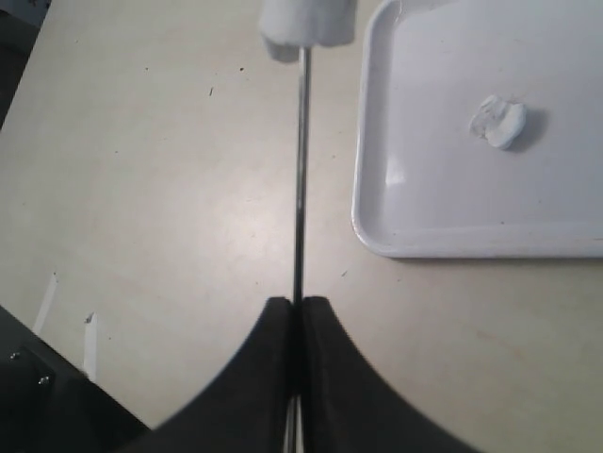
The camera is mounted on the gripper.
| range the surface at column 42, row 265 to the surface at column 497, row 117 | 54.0cm |
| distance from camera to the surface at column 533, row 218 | 24.7cm |
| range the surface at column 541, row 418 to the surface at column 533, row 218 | 9.7cm |
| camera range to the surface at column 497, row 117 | 26.3cm |
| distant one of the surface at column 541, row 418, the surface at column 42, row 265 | the surface at column 42, row 265 |
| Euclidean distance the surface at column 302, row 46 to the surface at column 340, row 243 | 23.1cm |
